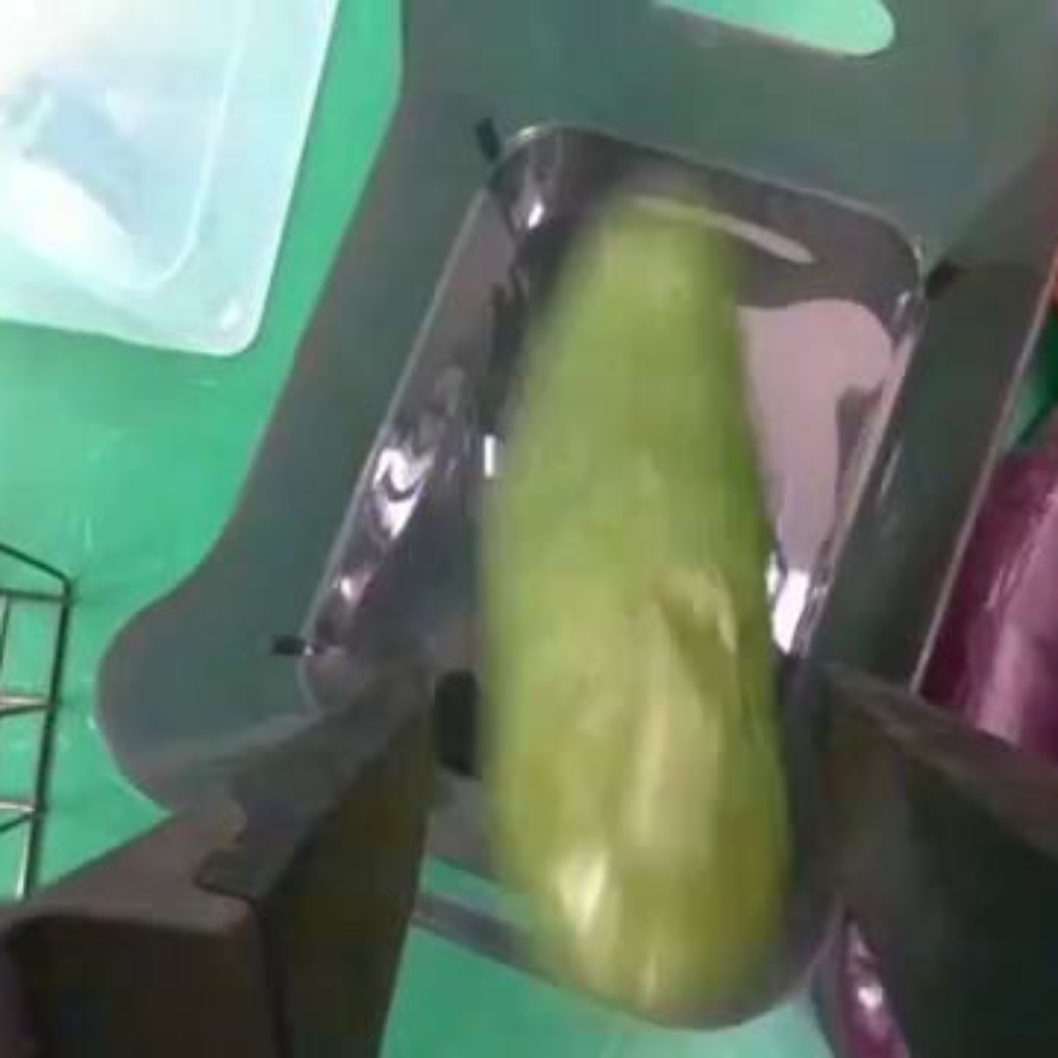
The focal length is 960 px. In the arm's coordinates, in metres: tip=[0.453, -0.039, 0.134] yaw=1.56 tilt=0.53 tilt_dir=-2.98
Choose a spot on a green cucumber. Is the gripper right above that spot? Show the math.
Green cucumber: at (636, 677)
Spot straight below the gripper: (628, 705)
Error right in the picture ~ 0.002 m
Error up in the picture ~ 0.004 m
Picture right, in the arm's axes = (cos(yaw), sin(yaw)) = (cos(1.56), sin(1.56)) = (0.011, 1.000)
Picture up, in the arm's axes = (-sin(yaw), cos(yaw)) = (-1.000, 0.011)
Move = error right * picture right + error up * picture up = 0.002 * (0.011, 1.000) + 0.004 * (-1.000, 0.011) = (-0.004, 0.002) m
New position = tip + move = (0.453, -0.039) + (-0.004, 0.002) = (0.449, -0.037) m
Length of the move = sqrt((-0.004)**2 + 0.002**2) = 0.004 m
Lined up (within 0.02 m)? 0.004 < 0.02, so yes
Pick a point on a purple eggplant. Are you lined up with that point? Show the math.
Purple eggplant: at (1012, 589)
Spot straight below the gripper: (628, 705)
Error right in the picture ~ 0.083 m
Error up in the picture ~ 0.025 m
Picture right, in the arm's axes = (cos(yaw), sin(yaw)) = (cos(1.56), sin(1.56)) = (0.011, 1.000)
Picture up, in the arm's axes = (-sin(yaw), cos(yaw)) = (-1.000, 0.011)
Move = error right * picture right + error up * picture up = 0.083 * (0.011, 1.000) + 0.025 * (-1.000, 0.011) = (-0.024, 0.083) m
New position = tip + move = (0.453, -0.039) + (-0.024, 0.083) = (0.429, 0.044) m
Length of the move = sqrt((-0.024)**2 + 0.083**2) = 0.086 m
Lined up (within 0.02 m)? 0.086 >= 0.02, so no
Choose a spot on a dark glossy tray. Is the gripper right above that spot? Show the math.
Dark glossy tray: at (915, 177)
Spot straight below the gripper: (628, 705)
Error right in the picture ~ 0.069 m
Error up in the picture ~ 0.121 m
Picture right, in the arm's axes = (cos(yaw), sin(yaw)) = (cos(1.56), sin(1.56)) = (0.011, 1.000)
Picture up, in the arm's axes = (-sin(yaw), cos(yaw)) = (-1.000, 0.011)
Move = error right * picture right + error up * picture up = 0.069 * (0.011, 1.000) + 0.121 * (-1.000, 0.011) = (-0.120, 0.070) m
New position = tip + move = (0.453, -0.039) + (-0.120, 0.070) = (0.333, 0.031) m
Length of the move = sqrt((-0.120)**2 + 0.070**2) = 0.139 m
Lined up (within 0.02 m)? 0.139 >= 0.02, so no
